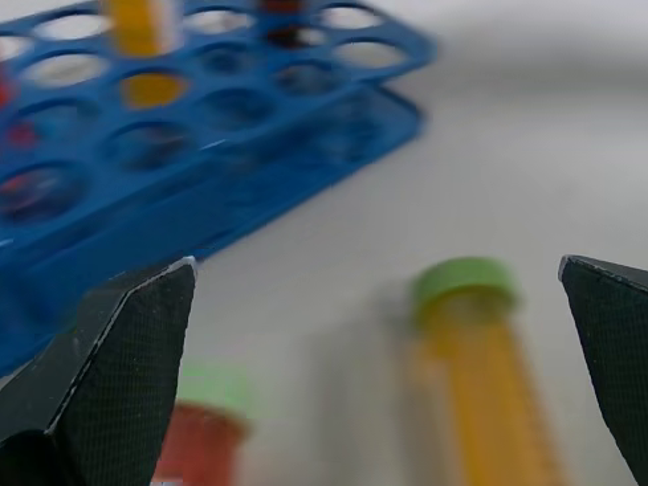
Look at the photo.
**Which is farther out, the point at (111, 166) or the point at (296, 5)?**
point at (296, 5)

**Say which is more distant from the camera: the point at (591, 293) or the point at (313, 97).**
point at (313, 97)

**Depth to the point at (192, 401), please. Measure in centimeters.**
12.8

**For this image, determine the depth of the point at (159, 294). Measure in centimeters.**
8.5

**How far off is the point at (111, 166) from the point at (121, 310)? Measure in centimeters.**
11.3

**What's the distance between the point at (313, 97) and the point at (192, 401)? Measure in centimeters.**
13.0

